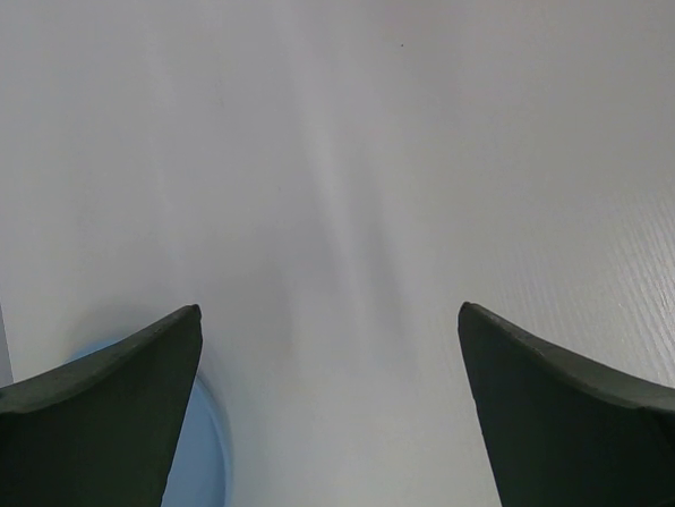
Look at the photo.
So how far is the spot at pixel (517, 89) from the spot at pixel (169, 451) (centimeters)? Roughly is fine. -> about 29 centimeters
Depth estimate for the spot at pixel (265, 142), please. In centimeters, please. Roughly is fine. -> about 35 centimeters
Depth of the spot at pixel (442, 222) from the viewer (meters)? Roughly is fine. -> about 0.30 meters
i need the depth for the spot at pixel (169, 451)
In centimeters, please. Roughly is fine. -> about 12 centimeters
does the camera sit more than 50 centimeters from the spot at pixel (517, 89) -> nope
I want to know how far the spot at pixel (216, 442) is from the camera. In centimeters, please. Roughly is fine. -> about 34 centimeters
